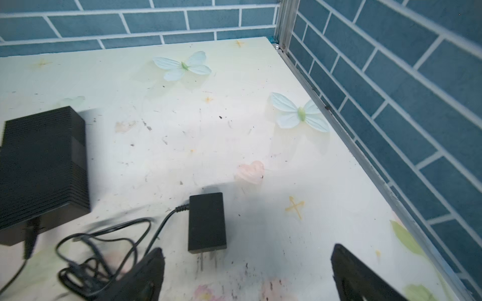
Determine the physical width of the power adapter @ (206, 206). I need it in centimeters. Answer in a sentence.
Measured across, the power adapter @ (206, 206) comes to 3.4 centimeters.
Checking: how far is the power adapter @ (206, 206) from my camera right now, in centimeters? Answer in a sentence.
The range from the camera to the power adapter @ (206, 206) is 16.5 centimeters.
